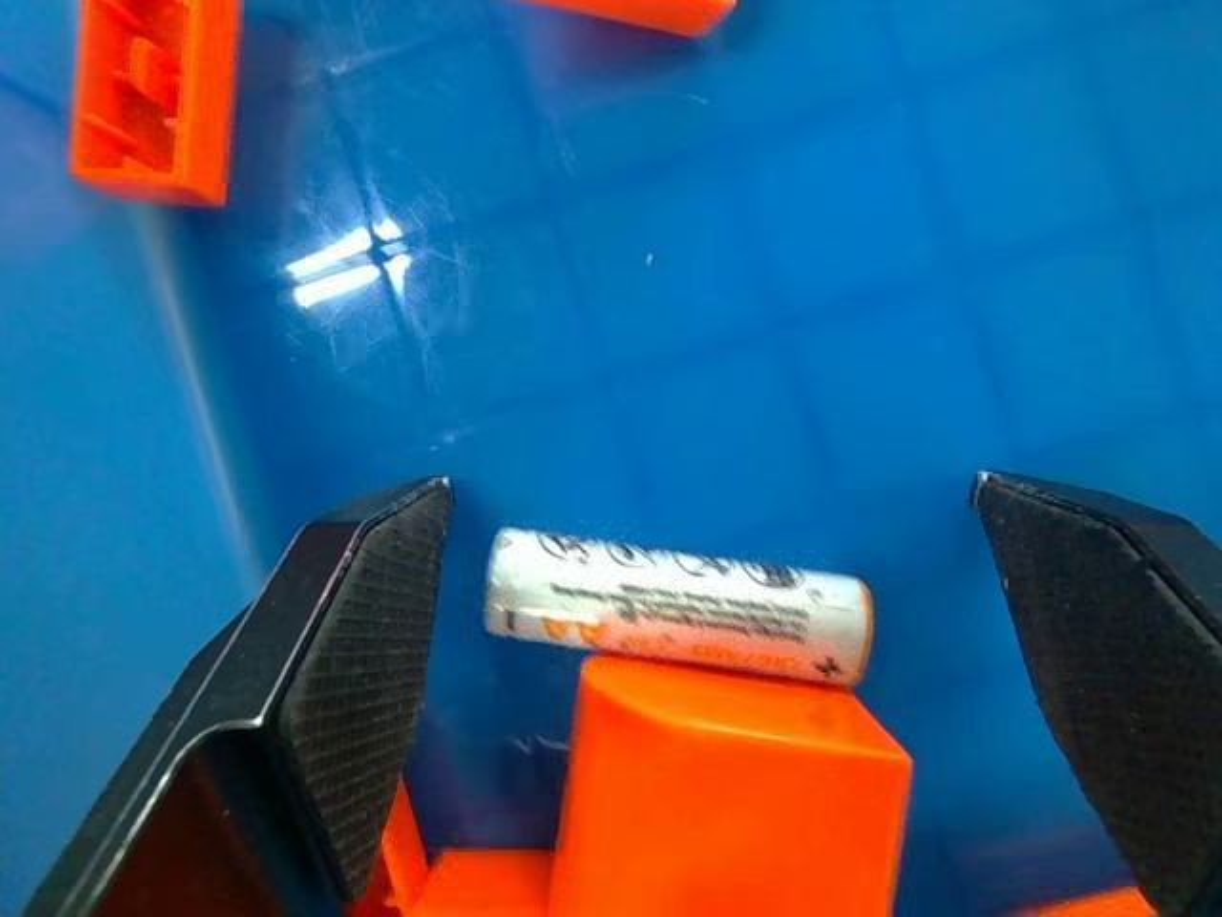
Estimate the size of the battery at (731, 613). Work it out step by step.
Physical span: about 4.8 cm
Endpoints: (489, 579), (870, 634)
Span in pixels = sqrt((870 - 489)^2 + (634 - 579)^2) = 385 px
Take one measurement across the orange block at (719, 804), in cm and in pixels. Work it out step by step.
Physical span: about 3.6 cm
Endpoints: (568, 784), (902, 830)
Span in pixels = sqrt((902 - 568)^2 + (830 - 784)^2) = 337 px
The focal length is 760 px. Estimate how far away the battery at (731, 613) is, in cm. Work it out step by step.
Distance = focal length * physical span / span in pixels = 760 * 4.8 / 385 = 9.5 cm
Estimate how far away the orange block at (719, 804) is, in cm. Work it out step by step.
Distance = focal length * physical span / span in pixels = 760 * 3.6 / 337 = 8.1 cm
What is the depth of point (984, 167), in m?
0.10
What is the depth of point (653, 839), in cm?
7.8
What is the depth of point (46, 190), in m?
0.10
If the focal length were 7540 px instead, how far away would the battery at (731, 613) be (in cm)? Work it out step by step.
Distance = focal length * physical span / span in pixels = 7540 * 4.8 / 385 = 94.0 cm
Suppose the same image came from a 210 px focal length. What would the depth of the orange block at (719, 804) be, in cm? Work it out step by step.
Distance = focal length * physical span / span in pixels = 210 * 3.6 / 337 = 2.2 cm
